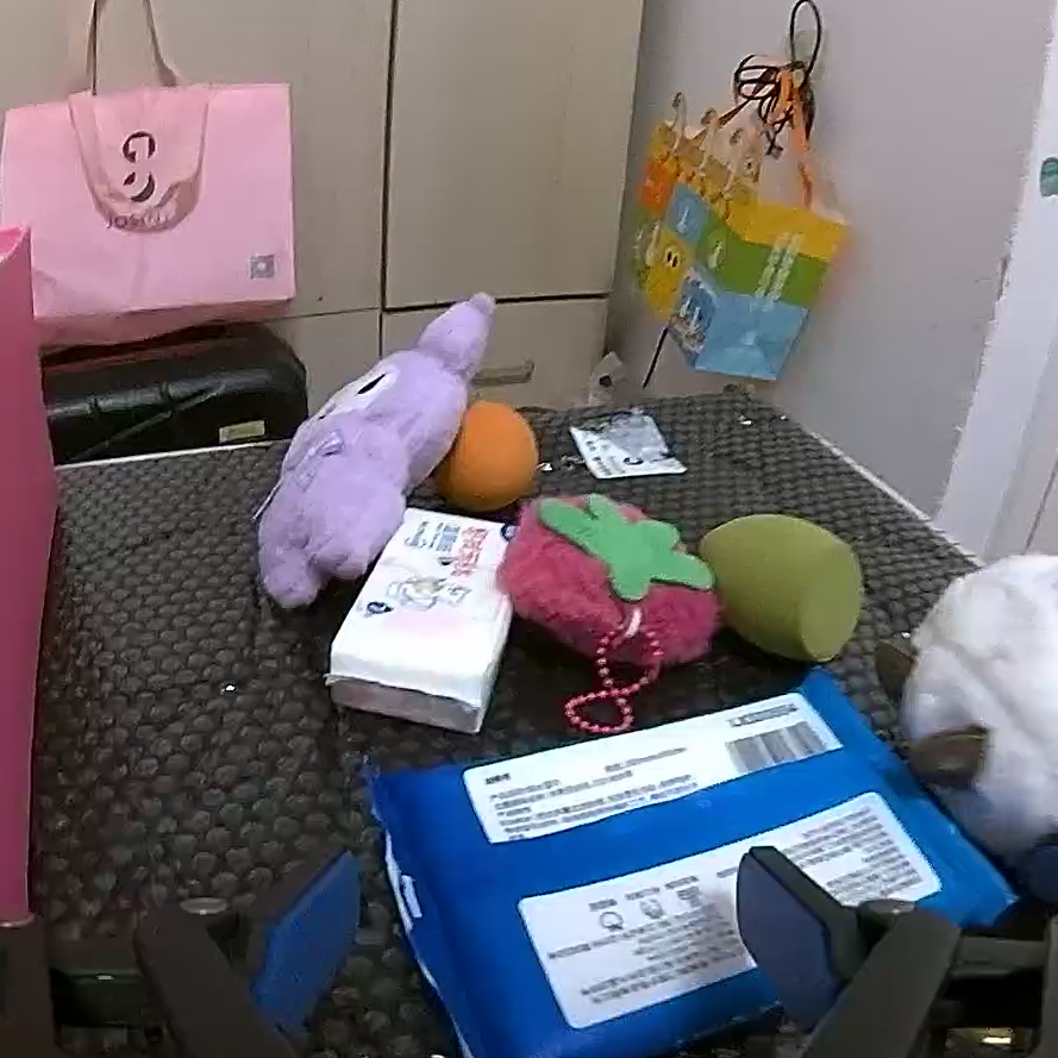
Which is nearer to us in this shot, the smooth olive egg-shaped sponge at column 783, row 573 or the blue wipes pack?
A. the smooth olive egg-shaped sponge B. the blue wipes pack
B
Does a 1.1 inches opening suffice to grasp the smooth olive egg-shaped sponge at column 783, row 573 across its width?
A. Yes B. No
B
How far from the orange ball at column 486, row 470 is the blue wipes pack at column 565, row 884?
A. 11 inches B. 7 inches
B
